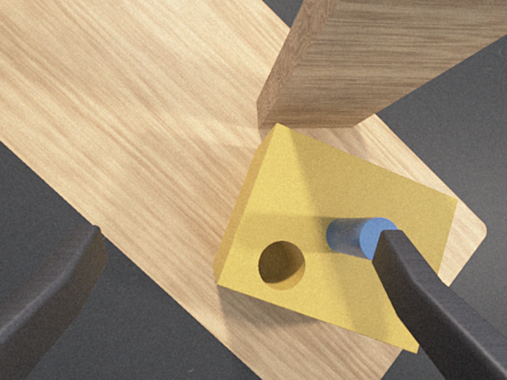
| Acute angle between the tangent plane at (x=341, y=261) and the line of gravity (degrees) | 90° |
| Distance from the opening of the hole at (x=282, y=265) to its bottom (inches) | 1.7 in |
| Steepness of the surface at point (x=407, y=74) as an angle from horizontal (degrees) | 90° |
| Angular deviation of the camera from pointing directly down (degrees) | 11° |
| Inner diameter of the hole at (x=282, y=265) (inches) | 1.2 in |
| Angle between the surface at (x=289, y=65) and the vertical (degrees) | 0° |
